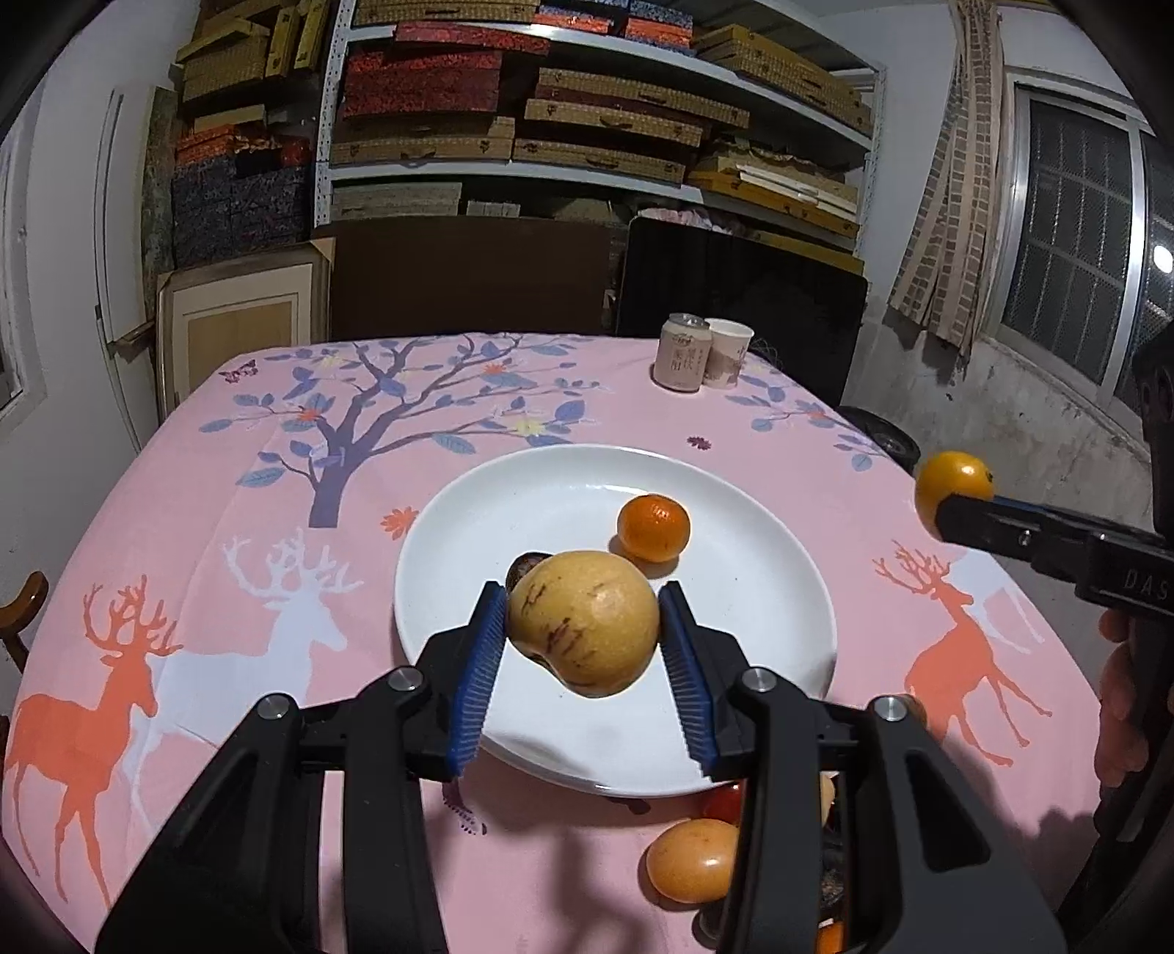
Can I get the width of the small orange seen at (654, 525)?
Approx. 0.046 m.

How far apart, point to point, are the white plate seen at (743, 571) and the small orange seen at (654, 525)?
Approx. 0.081 m.

